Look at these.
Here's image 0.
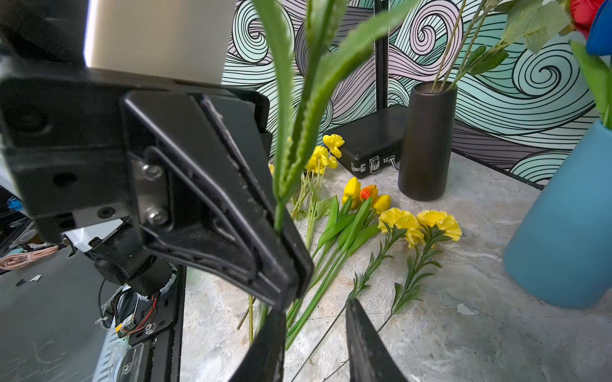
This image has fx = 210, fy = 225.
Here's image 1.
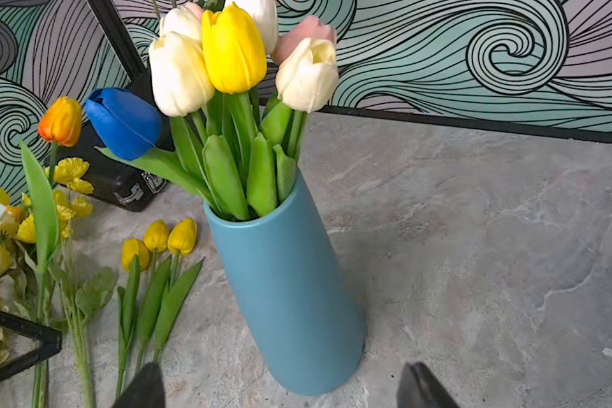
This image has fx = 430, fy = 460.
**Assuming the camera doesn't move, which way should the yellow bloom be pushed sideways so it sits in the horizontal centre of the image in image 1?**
right

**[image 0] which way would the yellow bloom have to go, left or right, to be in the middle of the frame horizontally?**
left

